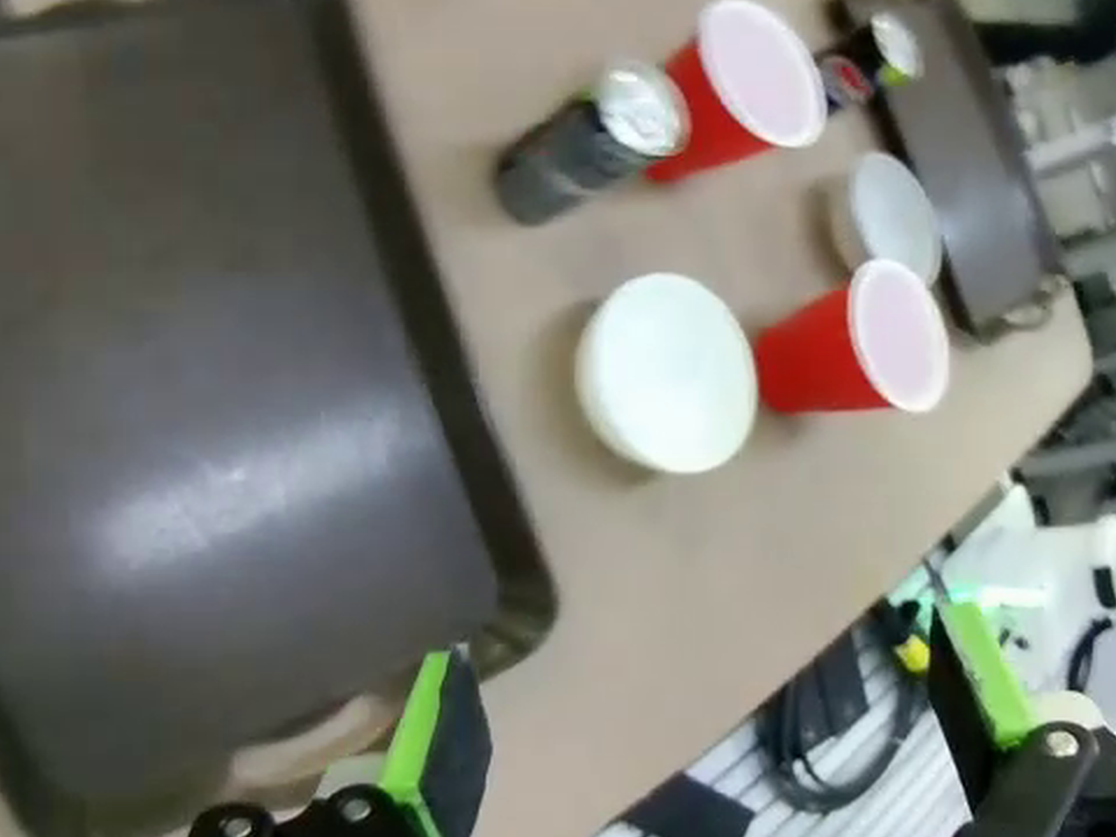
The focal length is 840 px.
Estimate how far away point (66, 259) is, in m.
0.32
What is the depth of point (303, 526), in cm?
38.2
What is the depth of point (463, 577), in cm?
43.6
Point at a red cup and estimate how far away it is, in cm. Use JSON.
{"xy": [749, 82], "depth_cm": 49.6}
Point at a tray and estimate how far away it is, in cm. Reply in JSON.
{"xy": [208, 442], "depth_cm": 35.7}
